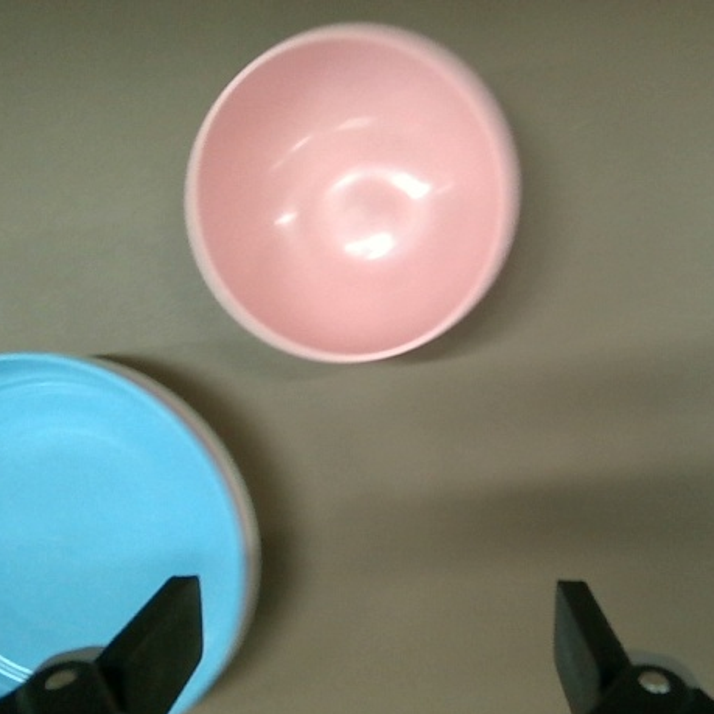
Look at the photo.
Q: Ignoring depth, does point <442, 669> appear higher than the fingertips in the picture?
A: No
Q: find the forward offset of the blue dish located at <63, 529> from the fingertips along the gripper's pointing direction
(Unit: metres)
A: 0.148 metres
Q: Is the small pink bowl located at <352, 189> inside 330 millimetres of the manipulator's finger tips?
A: Yes
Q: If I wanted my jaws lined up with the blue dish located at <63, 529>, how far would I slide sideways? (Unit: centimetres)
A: Left by 17.7 centimetres
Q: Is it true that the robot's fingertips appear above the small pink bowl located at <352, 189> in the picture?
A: No
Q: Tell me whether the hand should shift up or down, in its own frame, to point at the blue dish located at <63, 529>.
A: Down
